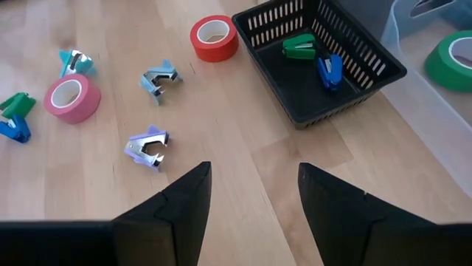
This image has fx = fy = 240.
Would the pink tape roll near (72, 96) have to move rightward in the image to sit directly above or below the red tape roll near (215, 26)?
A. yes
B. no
A
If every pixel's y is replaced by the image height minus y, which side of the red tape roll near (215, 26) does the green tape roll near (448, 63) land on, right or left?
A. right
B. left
A
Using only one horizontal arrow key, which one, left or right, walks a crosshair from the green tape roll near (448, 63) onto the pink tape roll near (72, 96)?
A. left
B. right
A
